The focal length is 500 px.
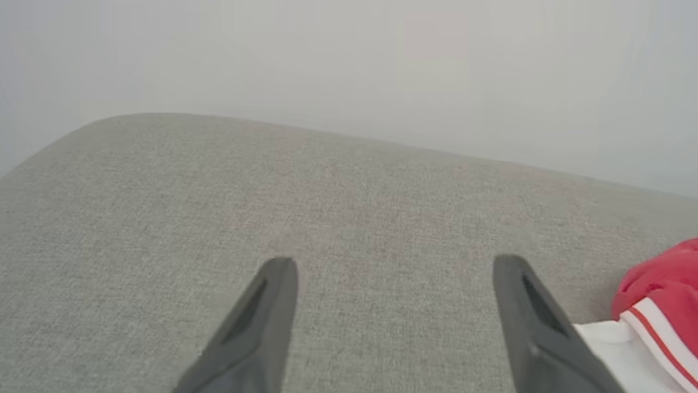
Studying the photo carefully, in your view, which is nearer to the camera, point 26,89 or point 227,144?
point 227,144

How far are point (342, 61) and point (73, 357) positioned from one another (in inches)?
15.97

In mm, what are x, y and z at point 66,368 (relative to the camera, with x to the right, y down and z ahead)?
(-125, 76, 234)

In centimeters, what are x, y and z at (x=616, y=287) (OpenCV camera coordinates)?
(15.5, 5.3, 27.6)

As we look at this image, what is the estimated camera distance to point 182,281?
0.909 feet

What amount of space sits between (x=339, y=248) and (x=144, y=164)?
0.571 ft

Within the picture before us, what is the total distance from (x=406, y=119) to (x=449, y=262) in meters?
0.33

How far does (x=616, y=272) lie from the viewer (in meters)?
0.29

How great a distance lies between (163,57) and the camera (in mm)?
580

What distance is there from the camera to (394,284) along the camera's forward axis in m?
0.27

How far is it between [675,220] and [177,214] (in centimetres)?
34.2

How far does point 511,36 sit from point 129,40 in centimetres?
41.9

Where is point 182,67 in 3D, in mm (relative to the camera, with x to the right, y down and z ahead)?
(-187, -146, 584)

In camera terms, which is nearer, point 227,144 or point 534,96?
point 227,144

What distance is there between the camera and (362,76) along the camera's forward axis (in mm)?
563

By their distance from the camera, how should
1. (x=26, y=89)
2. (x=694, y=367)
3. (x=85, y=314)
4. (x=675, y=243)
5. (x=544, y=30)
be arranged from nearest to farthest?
(x=694, y=367), (x=85, y=314), (x=675, y=243), (x=544, y=30), (x=26, y=89)

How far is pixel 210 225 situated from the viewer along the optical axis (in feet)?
1.03

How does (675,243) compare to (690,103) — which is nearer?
(675,243)

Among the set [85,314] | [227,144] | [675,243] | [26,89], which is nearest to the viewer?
[85,314]

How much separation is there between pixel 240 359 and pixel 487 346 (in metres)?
0.19

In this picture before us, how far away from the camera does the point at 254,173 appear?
1.197 feet

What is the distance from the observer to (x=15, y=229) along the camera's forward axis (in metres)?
0.31

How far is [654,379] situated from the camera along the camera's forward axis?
20.3cm
